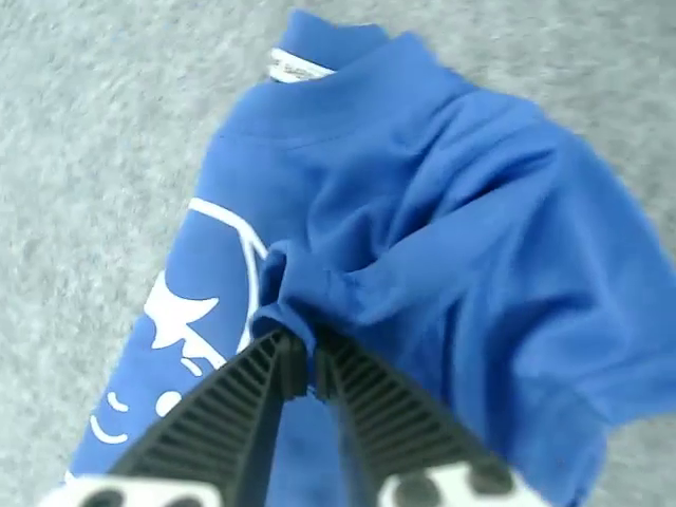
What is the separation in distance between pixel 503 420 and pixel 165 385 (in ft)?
0.436

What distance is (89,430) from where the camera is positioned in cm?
21.0

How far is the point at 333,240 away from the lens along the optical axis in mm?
162

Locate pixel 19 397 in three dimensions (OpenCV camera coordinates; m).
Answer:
(-0.158, 0.070, 0.236)

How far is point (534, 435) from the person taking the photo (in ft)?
0.464

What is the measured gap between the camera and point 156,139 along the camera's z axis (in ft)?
0.748

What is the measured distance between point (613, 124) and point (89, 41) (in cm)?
25.0

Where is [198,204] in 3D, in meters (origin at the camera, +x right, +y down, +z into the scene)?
(-0.057, -0.021, 0.195)

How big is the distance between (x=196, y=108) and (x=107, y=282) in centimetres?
9.3

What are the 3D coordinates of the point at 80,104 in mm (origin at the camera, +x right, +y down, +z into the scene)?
(-133, -78, 247)

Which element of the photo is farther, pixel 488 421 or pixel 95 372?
pixel 95 372

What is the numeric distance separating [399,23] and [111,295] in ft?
0.580

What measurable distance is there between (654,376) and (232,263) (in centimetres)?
14.7

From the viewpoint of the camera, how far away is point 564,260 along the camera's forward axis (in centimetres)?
14.1

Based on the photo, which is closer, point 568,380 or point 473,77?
point 568,380

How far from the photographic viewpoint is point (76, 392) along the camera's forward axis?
22.4 centimetres

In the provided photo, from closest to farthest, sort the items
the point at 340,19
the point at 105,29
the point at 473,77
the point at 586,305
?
the point at 586,305 < the point at 473,77 < the point at 340,19 < the point at 105,29

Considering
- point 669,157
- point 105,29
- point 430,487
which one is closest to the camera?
point 430,487

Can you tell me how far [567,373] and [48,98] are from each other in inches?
10.86

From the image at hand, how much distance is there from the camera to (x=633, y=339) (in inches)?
5.34

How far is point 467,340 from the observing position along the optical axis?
0.476 ft

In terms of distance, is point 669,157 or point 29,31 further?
point 29,31

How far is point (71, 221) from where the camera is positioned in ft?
0.785
